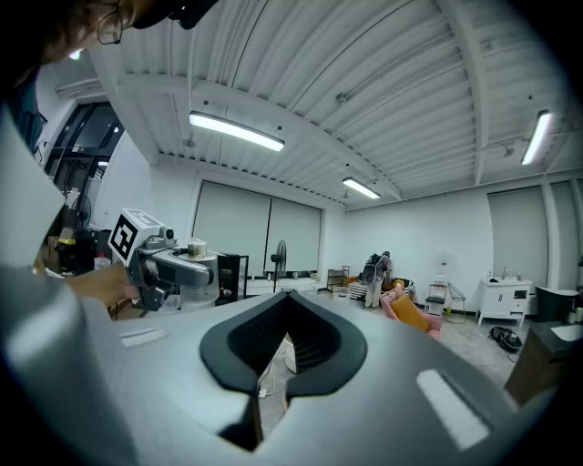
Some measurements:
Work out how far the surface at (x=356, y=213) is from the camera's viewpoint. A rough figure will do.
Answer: That's 449 centimeters.
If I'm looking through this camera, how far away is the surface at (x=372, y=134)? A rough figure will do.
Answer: It's roughly 154 centimeters from the lens.
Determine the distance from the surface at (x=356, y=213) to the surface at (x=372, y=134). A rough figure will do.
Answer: About 324 centimeters, straight-line.
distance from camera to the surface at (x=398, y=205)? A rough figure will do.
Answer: It's 329 centimeters away.
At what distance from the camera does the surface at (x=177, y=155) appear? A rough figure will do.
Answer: 218 centimeters, roughly.
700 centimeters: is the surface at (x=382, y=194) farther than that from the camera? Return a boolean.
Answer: False
